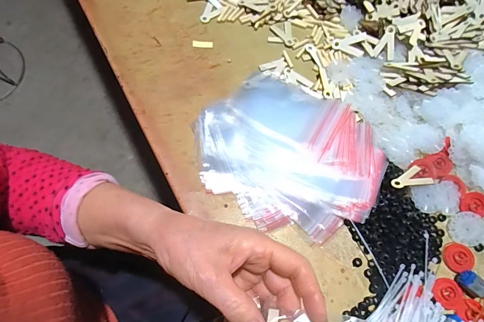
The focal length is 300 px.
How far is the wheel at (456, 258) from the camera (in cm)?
33.9
